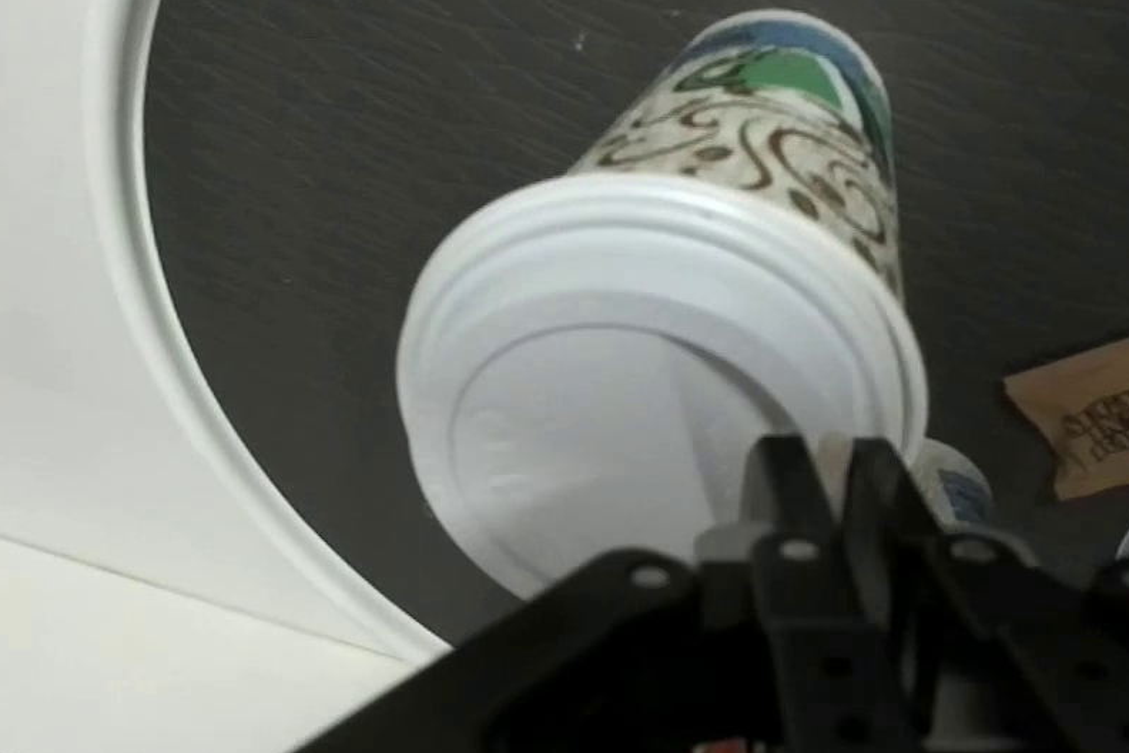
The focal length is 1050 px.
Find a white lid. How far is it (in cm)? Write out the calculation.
Location: (646, 321)
Edge pixels: (404, 418), (897, 303)
Size in pixels = √((897 − 404)² + (418 − 303)²) = 506 px
True size ≈ 8.5 cm
Distance = focal length × true size / size in pixels = 1050 × 8.5 / 506 = 17.6 cm
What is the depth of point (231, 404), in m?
0.406
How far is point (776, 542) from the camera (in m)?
0.131
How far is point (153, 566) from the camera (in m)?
0.507
